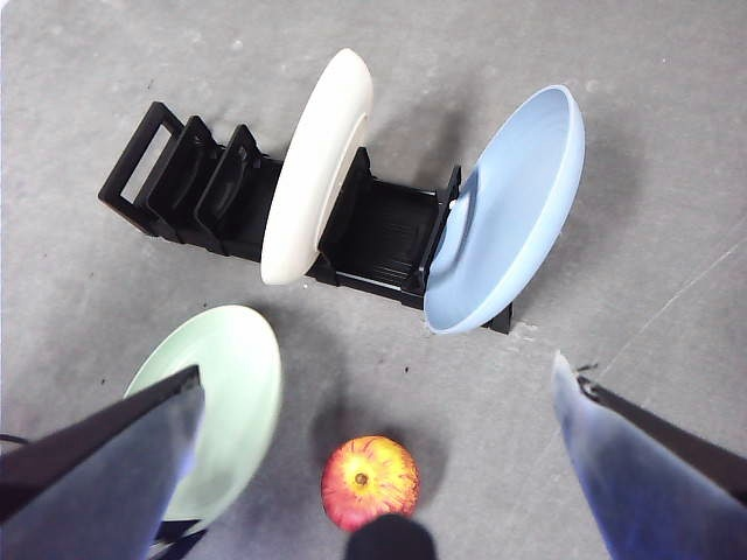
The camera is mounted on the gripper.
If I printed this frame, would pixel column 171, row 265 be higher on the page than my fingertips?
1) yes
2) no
1) yes
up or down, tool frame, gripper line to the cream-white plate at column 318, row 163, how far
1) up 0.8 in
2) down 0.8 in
1) up 0.8 in
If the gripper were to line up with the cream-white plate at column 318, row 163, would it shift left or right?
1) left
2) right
1) left
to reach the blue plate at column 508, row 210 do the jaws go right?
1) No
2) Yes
2) Yes
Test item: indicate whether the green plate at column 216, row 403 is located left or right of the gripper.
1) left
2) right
1) left
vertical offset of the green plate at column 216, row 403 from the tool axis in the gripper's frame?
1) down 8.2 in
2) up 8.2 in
1) down 8.2 in
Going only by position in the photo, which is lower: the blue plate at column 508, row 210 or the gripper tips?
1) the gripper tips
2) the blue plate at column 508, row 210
1) the gripper tips
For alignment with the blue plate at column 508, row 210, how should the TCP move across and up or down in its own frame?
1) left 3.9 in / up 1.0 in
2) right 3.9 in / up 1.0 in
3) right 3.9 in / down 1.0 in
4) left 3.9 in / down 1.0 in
3) right 3.9 in / down 1.0 in
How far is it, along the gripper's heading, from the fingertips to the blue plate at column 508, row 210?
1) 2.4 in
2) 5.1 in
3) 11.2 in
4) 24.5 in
3) 11.2 in
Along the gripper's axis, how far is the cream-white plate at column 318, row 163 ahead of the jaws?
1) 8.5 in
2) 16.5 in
1) 8.5 in
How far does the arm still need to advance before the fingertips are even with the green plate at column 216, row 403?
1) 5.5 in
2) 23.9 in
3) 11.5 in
3) 11.5 in
